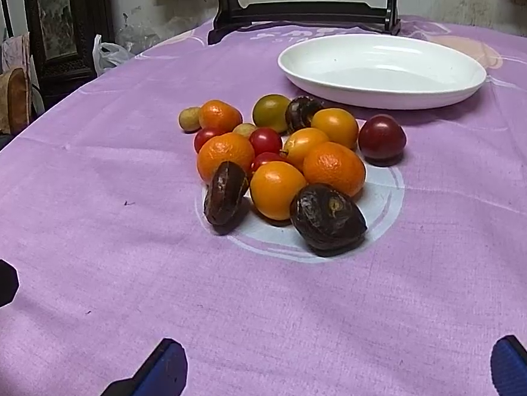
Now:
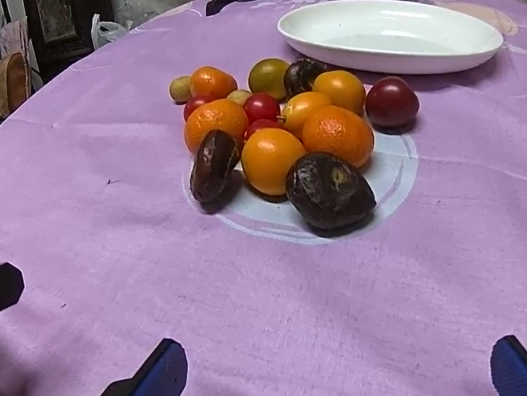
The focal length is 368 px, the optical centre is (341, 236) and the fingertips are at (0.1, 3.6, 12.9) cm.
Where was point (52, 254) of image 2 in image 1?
[72, 268]
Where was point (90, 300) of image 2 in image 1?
[114, 308]
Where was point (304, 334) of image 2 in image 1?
[307, 337]
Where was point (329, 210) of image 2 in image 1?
[327, 234]
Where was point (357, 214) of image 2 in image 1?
[350, 238]
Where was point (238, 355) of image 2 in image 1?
[251, 354]
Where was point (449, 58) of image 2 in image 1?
[436, 95]
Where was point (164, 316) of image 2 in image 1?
[184, 322]
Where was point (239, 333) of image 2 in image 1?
[252, 336]
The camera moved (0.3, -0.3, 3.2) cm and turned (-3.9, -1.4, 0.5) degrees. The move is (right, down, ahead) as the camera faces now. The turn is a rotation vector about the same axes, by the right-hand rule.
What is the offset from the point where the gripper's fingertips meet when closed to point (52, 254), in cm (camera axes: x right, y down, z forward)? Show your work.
Match in image 1: (72, 268)
Lens distortion: too large to triangulate
Estimated depth ≈ 18.7 cm
Right of the camera ≈ -19.1 cm
Down from the camera ≈ 1.2 cm
From the fingertips = (right, down, depth) − fingertips = (-19.1, 1.2, 18.7) − (0.1, 3.6, 12.9) = (-19.2, -2.4, 5.8) cm
Between the fingers? no
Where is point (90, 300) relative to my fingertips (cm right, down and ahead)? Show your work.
Match in image 1: (114, 308)
Lens distortion: too large to triangulate
Estimated depth ≈ 16.4 cm
Right of the camera ≈ -13.7 cm
Down from the camera ≈ 3.5 cm
From the fingertips = (right, down, depth) − fingertips = (-13.7, 3.5, 16.4) − (0.1, 3.6, 12.9) = (-13.8, -0.1, 3.5) cm
Between the fingers? no
